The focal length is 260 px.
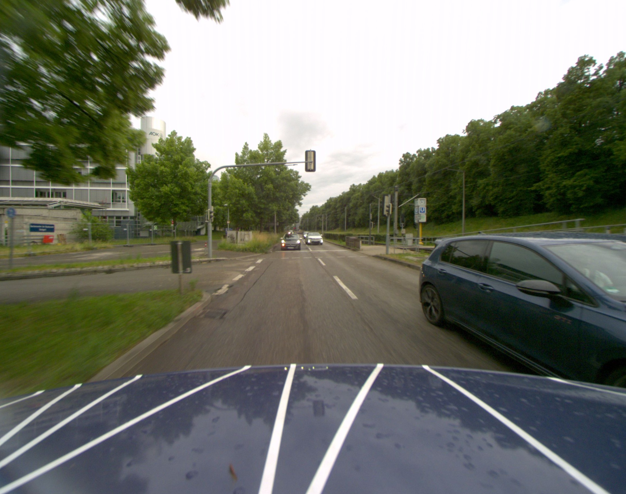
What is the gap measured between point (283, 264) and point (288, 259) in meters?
2.09

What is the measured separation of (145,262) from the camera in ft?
38.5

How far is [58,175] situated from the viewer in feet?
15.5

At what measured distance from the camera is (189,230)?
105 ft

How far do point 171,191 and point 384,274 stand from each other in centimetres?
2749

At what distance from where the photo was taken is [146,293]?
709 centimetres

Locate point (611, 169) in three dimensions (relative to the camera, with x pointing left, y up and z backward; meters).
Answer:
(-29.92, 7.89, -28.08)

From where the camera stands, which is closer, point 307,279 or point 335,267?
point 307,279

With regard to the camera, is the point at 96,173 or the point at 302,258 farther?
the point at 302,258

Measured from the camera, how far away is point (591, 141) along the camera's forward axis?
95.1ft

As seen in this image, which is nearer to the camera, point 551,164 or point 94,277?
point 94,277

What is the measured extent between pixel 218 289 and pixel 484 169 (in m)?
50.1

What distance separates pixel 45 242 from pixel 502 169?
55.0 m

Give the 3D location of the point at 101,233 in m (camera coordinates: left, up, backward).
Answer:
(23.83, 1.49, -27.09)

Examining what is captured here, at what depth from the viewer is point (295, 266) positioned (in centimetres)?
1237

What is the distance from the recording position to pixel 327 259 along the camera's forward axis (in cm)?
1531

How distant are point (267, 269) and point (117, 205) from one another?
44.4 meters

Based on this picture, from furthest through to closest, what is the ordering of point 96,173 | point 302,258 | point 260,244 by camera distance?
point 260,244 > point 302,258 > point 96,173

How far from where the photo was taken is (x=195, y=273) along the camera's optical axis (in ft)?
35.1

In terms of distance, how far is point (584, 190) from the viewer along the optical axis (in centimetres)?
2886

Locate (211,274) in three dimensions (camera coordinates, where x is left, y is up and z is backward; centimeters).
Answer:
(429, -114, -1061)

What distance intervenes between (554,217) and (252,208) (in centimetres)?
3470

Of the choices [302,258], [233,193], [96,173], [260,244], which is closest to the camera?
[96,173]
